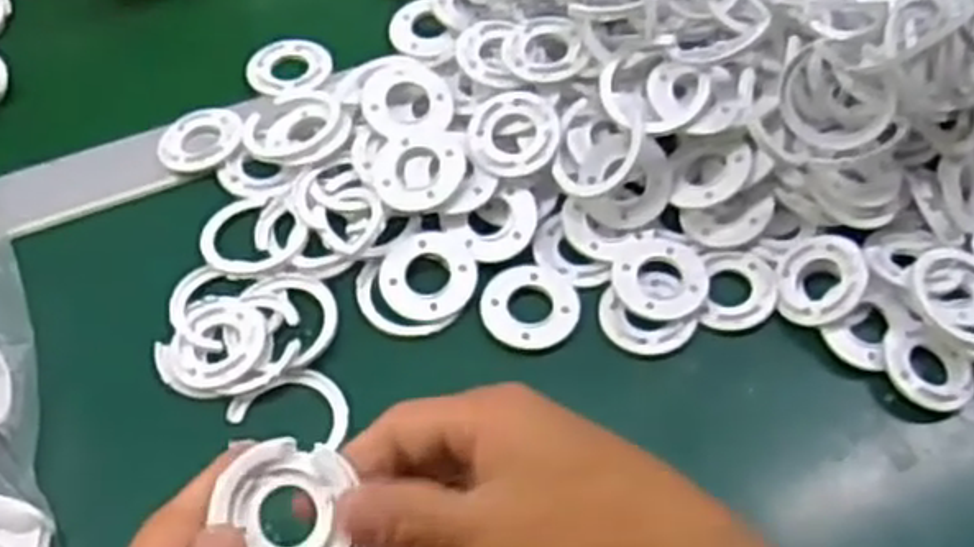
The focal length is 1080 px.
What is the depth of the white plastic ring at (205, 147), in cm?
55.0
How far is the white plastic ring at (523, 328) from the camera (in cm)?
50.0
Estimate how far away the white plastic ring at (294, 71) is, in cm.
58.4
